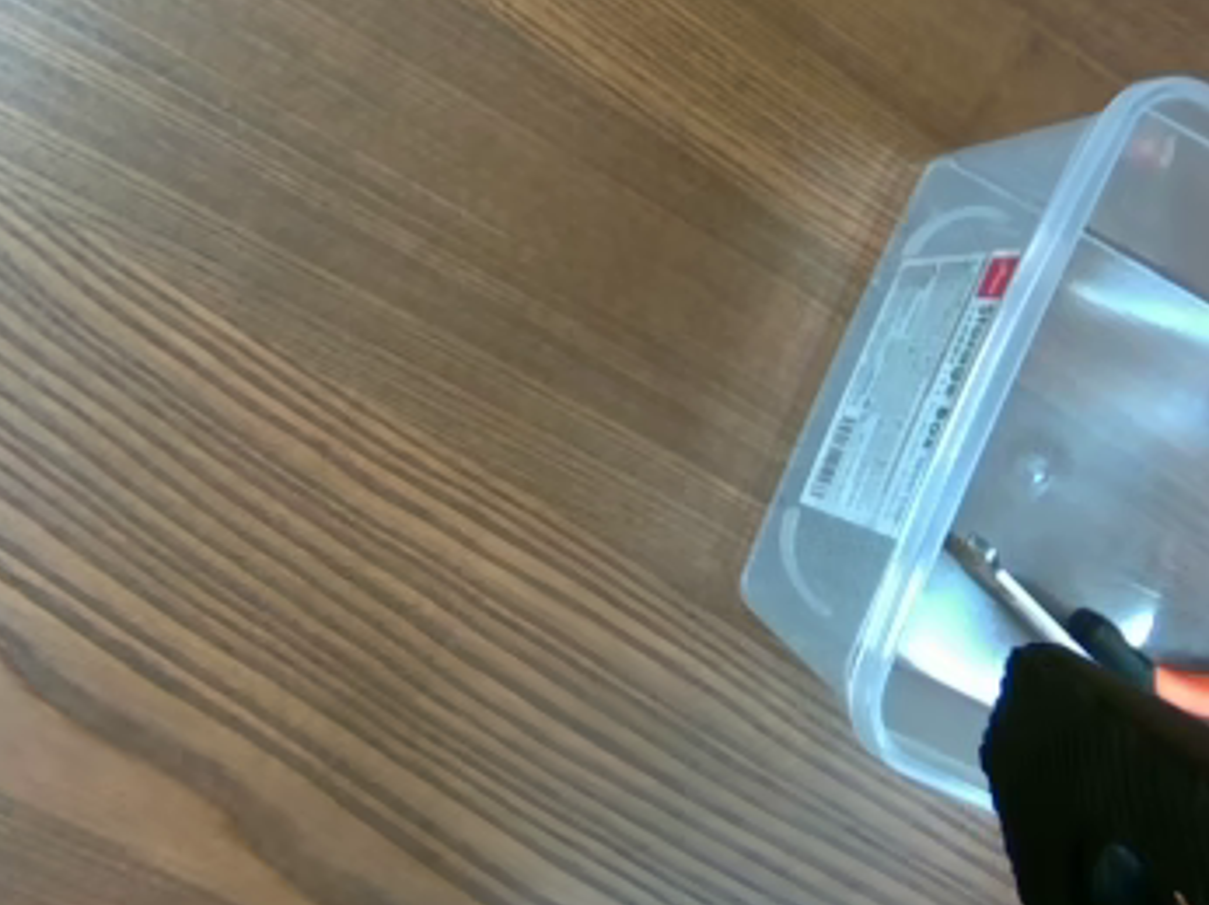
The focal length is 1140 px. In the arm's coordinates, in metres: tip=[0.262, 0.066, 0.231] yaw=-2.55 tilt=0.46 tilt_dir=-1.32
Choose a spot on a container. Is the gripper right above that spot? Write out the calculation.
Container: at (1147, 277)
Spot straight below the gripper: (320, 391)
Gap right in the image ≈ 0.278 m
Gap up in the image ≈ 0.037 m
Image right, in the arm's axes = (cos(yaw), sin(yaw)) = (cos(-2.55), sin(-2.55)) = (-0.830, -0.558)
Image up, in the arm's axes = (-sin(yaw), cos(yaw)) = (0.558, -0.830)
Move = gap right * image right + gap up * image up = 0.278 * (-0.830, -0.558) + 0.037 * (0.558, -0.830) = (-0.210, -0.186) m
Target = tip + move = (0.262, 0.066) + (-0.210, -0.186) = (0.052, -0.120) m
Length of the move = sqrt((-0.210)^2 + (-0.186)^2) = 0.281 m
Lined up (within 0.02 m)? 0.281 >= 0.02, so no
